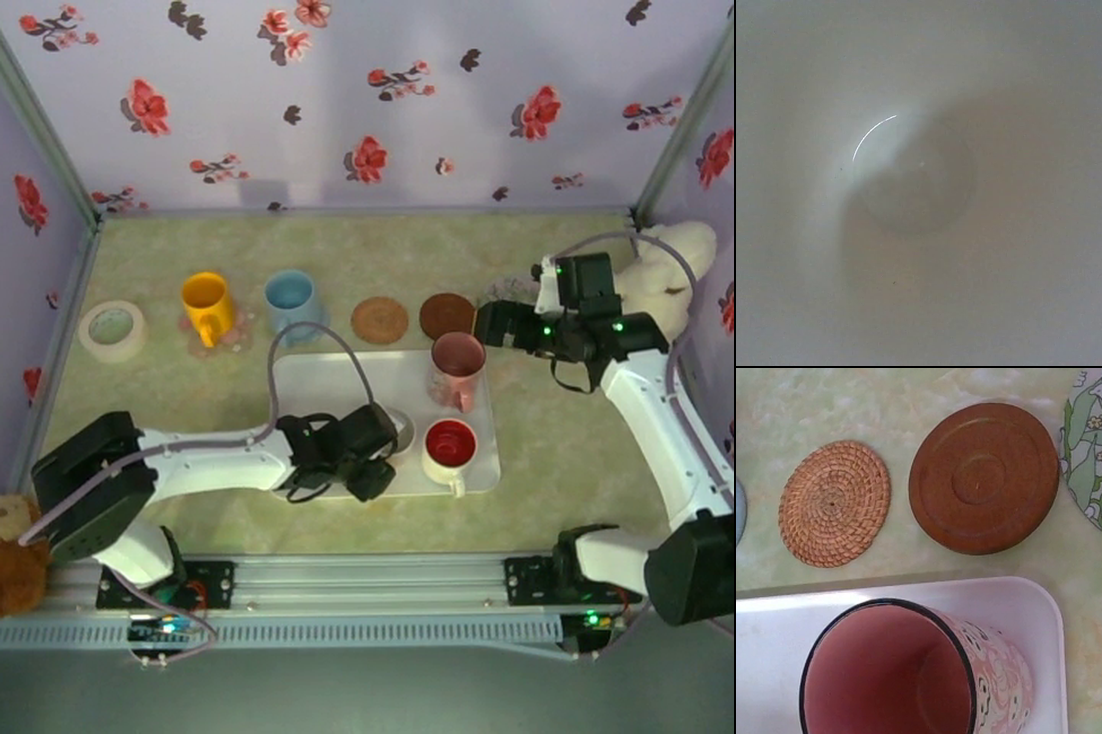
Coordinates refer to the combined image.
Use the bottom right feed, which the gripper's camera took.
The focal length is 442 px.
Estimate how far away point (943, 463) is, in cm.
32.2
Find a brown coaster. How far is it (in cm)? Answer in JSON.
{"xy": [984, 477], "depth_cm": 31.2}
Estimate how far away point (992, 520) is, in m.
0.30
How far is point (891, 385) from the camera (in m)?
0.36
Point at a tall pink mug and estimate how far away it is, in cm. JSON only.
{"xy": [916, 702], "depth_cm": 29.4}
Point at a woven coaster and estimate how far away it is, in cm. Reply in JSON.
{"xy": [835, 501], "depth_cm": 35.9}
